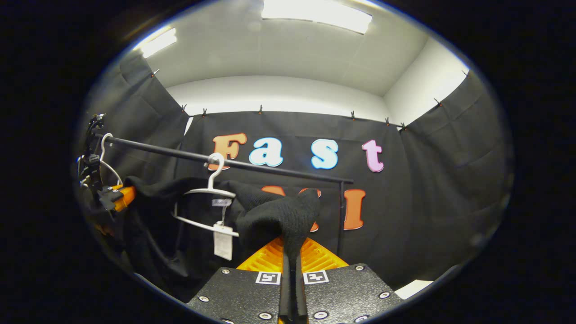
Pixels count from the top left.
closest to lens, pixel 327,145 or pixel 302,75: Pixel 327,145
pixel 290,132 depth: 107.9 cm
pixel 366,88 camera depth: 210.4 cm
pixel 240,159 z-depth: 102.2 cm
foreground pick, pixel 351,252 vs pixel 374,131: Pixel 351,252
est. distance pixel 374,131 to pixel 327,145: 49.8 cm
